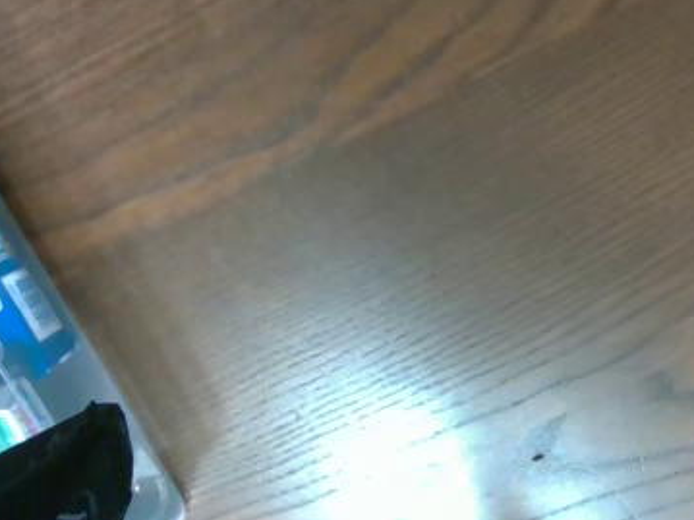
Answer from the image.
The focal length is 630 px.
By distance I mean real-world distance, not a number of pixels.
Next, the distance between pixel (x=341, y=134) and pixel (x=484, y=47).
8.1 centimetres.
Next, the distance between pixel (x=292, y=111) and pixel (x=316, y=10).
4.8 centimetres.
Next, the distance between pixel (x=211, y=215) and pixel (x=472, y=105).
14.0 centimetres.
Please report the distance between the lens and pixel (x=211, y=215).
32.5 centimetres.
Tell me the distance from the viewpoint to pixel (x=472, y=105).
29.7 centimetres.
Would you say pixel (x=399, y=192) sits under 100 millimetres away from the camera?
No.
